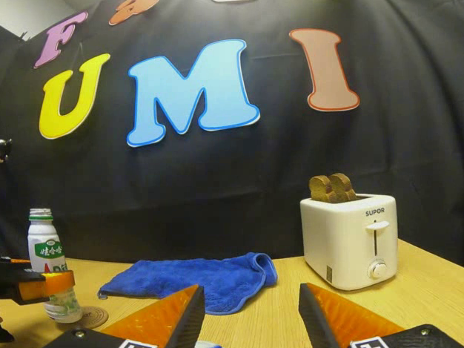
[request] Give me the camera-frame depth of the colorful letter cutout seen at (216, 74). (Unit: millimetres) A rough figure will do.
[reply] 580mm
